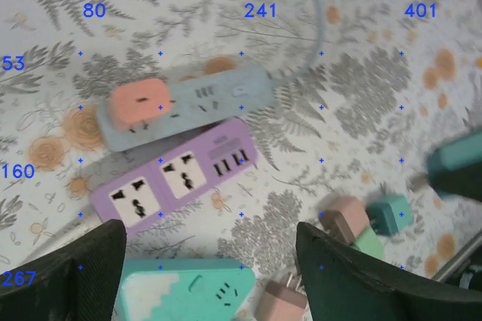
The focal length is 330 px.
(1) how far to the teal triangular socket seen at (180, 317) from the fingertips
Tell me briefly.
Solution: About 17.0cm.
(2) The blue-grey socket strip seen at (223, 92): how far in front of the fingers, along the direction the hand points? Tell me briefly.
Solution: 19.1cm from the fingertips.
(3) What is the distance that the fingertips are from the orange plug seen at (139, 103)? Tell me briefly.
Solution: 13.6cm in a straight line.
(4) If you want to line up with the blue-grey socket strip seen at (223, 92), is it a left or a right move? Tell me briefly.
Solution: Should be right.
